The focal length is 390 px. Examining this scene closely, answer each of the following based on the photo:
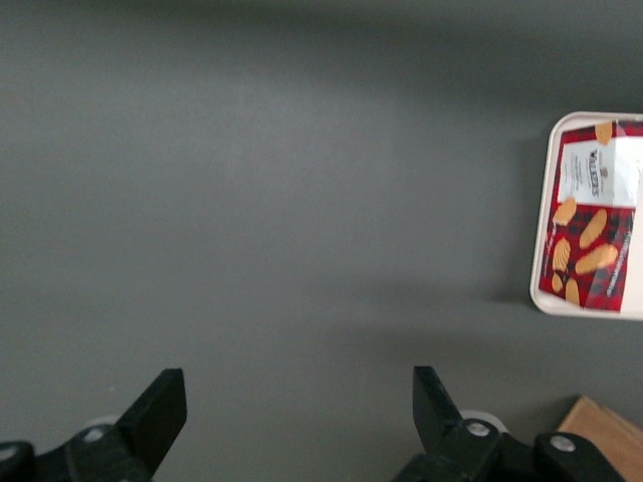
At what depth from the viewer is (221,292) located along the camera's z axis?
554mm

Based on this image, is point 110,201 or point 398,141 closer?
point 398,141

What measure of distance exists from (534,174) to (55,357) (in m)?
0.734

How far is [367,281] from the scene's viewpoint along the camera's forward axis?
0.540m

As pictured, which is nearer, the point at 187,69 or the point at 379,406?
the point at 187,69

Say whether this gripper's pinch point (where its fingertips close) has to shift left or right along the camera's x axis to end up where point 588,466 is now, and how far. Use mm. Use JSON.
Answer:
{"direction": "right", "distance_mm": 71}

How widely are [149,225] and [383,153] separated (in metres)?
0.339

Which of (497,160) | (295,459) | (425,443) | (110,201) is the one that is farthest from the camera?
(295,459)

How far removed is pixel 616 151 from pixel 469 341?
0.291 metres

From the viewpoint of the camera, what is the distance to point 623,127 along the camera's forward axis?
43.1cm

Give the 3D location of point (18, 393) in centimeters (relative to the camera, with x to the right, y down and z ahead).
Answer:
(-46.9, 22.6, 59.6)

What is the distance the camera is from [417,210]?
52.3 cm

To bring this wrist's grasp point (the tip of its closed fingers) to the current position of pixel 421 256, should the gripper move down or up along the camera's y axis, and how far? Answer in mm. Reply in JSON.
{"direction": "up", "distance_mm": 38}

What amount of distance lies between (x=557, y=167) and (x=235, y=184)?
16.69 inches

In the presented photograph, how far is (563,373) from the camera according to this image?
541mm

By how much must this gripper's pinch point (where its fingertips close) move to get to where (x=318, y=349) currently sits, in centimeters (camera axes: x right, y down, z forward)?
(0.5, 9.6, 39.4)

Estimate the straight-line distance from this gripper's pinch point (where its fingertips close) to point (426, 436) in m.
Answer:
0.059

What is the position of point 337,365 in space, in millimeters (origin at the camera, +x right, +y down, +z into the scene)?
(18, 171, 559)

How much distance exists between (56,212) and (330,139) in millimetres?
401

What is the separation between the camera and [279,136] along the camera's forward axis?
20.41 inches

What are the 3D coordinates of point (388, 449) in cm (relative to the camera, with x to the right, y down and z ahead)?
(9.5, 30.0, 57.3)

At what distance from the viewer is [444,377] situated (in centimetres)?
55.2

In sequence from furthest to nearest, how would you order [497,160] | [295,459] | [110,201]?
[295,459] → [110,201] → [497,160]

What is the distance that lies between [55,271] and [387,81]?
538 millimetres

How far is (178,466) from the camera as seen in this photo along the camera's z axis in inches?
23.60

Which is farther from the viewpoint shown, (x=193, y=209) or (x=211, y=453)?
(x=211, y=453)

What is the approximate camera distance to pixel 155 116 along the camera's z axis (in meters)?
0.525
